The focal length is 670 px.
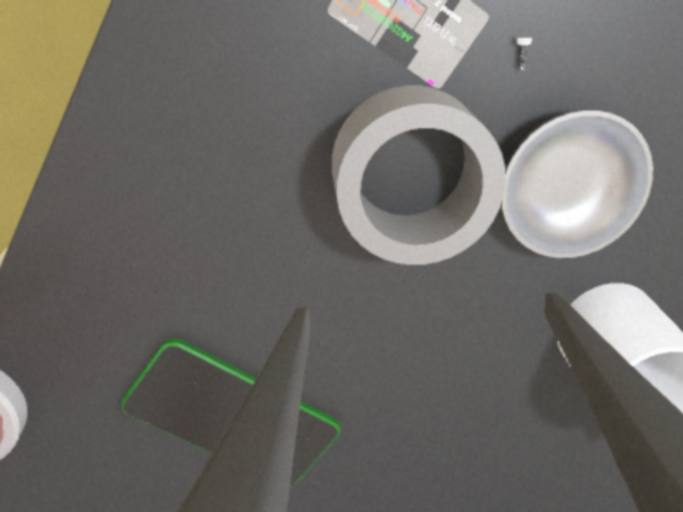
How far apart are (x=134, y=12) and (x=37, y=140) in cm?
78.3

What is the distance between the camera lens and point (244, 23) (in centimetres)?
40.3

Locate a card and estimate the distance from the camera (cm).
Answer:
(416, 32), 41.1 cm

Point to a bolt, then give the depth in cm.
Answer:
(522, 50), 41.5 cm

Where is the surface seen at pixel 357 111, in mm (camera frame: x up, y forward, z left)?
(91, 423, -11)

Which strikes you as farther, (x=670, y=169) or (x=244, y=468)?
(x=670, y=169)

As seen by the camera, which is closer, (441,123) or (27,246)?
(441,123)

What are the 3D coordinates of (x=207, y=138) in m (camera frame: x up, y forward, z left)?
(0.074, 0.432, 0.085)

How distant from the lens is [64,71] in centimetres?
104.8

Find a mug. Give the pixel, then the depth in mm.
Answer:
(646, 337), 441 mm

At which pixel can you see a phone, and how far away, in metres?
(208, 401), 0.514 metres

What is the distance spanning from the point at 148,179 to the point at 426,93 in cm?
18.6

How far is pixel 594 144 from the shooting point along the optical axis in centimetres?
44.9

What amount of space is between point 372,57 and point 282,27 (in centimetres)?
5.7

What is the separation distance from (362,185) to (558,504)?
0.366 m

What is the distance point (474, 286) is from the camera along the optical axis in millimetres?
497

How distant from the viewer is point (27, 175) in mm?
1115

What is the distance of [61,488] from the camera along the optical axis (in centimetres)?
55.0

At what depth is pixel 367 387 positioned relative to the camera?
530 millimetres

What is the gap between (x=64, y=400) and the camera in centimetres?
51.3

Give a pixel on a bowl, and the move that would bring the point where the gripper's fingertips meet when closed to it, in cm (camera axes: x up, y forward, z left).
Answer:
[576, 184], offset (6.3, 30.7, -14.5)
